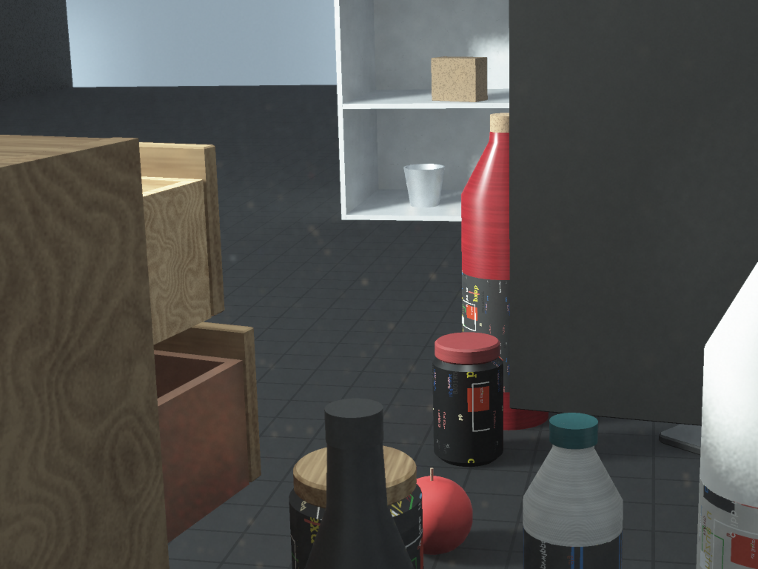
### Depth of point column 213, row 431 from the viewer? [inches]
29.7 inches

### what depth is the bottle seen at column 572, row 503 at
[inches]
30.1 inches

### Which is at a greater distance from the camera, point column 486, row 132 or point column 455, row 375?
point column 486, row 132

### Tell me the distance from the viewpoint to the jar seen at column 468, row 398. [inches]
45.2 inches

